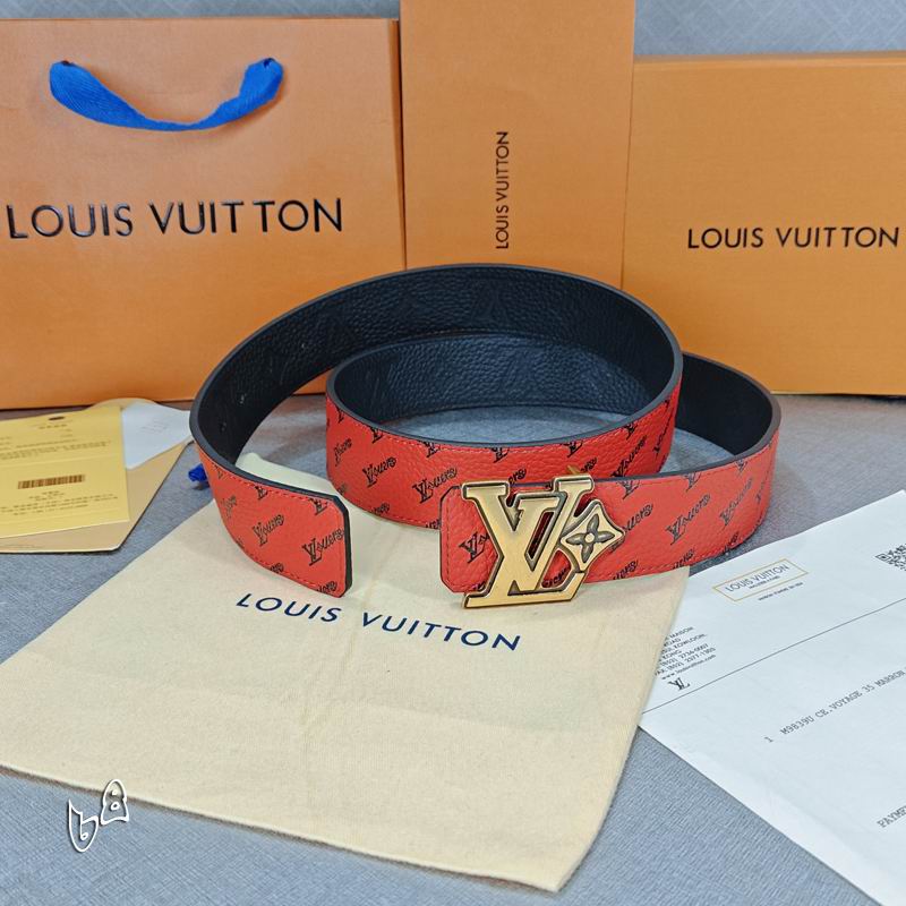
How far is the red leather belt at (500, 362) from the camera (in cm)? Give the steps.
Endpoints: (190, 431), (778, 431)
Real size ≈ 25.5 cm
Apparent size = 778 - 190 = 588 px
Focal length ≈ 1120 px
Depth = focal length * real size / apparent size = 1120 * 25.5 / 588 = 48.6 cm
